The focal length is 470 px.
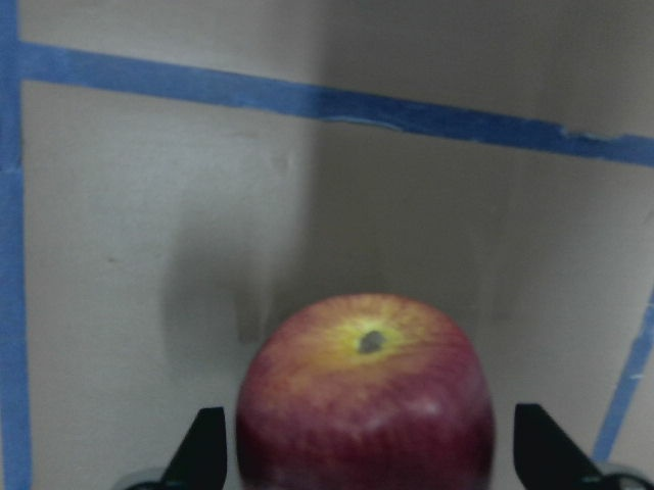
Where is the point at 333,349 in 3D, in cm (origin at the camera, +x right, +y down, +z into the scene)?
(0.1, 3.3, 15.3)

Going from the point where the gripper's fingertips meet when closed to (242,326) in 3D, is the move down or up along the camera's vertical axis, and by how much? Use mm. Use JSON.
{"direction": "up", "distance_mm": 28}

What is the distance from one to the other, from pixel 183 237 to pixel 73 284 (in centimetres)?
4.0

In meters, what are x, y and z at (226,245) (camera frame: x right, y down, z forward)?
(-0.036, 0.000, 0.163)

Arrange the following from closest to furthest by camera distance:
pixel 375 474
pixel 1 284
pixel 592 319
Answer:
pixel 375 474, pixel 1 284, pixel 592 319

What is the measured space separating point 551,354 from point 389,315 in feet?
0.264

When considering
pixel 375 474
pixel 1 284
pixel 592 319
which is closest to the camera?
pixel 375 474

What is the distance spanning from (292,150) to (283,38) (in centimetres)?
3.4

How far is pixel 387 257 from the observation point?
0.568 ft

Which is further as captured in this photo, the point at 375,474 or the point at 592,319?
the point at 592,319

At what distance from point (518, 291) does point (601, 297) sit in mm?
37

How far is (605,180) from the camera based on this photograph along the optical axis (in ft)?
0.577

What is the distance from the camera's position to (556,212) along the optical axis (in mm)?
177

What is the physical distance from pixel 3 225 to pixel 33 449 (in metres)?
0.087

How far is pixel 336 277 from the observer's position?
0.173 m

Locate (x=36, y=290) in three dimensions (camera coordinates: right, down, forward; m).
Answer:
(-0.098, 0.015, 0.159)

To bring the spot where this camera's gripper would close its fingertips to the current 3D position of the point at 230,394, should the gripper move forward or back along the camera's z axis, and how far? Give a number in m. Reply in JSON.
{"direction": "forward", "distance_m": 0.021}

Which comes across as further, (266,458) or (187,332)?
(187,332)

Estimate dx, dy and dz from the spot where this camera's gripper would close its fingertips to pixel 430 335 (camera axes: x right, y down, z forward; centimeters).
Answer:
(2.2, -2.7, 0.3)

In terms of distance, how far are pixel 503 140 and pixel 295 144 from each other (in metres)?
0.072

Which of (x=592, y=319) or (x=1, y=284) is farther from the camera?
(x=592, y=319)

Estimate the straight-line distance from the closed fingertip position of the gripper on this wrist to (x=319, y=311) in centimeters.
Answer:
3.9

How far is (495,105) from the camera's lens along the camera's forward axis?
0.529 ft

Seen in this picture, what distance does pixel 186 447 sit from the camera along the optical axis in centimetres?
12.2

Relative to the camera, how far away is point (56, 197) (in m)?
0.151

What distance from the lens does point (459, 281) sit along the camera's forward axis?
0.592ft

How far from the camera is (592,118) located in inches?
6.60
